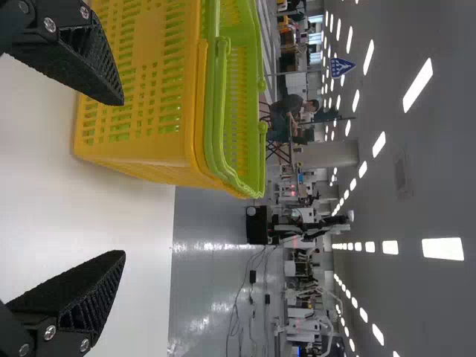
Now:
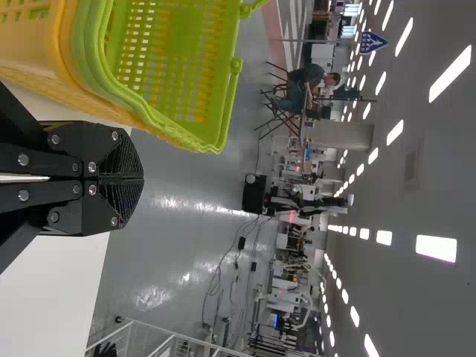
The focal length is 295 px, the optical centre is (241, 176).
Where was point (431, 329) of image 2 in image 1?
[457, 333]
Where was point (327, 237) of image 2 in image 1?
[333, 257]
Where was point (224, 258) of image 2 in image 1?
[238, 295]
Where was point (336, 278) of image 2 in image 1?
[351, 297]
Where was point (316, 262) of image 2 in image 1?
[327, 285]
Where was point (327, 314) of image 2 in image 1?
[349, 337]
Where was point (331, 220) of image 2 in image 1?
[334, 239]
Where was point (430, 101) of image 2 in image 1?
[405, 111]
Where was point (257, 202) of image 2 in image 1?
[260, 233]
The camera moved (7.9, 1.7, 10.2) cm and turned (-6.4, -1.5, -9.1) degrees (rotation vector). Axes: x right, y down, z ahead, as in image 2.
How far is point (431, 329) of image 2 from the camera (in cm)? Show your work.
Same point in image 1: (457, 333)
Lens distortion: small
With the camera's turn undone = (457, 333) rotated by (6.4, 1.5, 9.1) degrees = (432, 326)
Parallax in y = 326 - 329 = -3 px, too small to triangulate
Depth by eye ~ 367.6 cm
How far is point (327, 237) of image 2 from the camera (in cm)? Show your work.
Same point in image 1: (333, 257)
Lens distortion: small
With the camera's turn undone = (333, 257) rotated by (6.4, 1.5, 9.1) degrees = (328, 237)
Parallax in x = 328 - 327 = 1 px, too small to triangulate
Depth by eye ~ 891.8 cm
